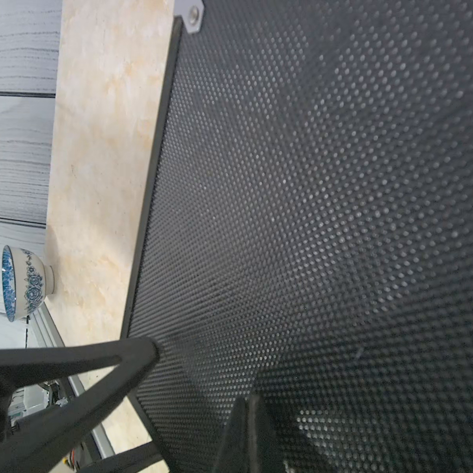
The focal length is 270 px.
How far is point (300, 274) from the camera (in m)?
0.080
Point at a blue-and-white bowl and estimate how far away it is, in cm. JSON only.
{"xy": [27, 276], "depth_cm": 39.0}
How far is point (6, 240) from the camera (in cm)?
49.0
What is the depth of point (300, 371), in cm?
8.1
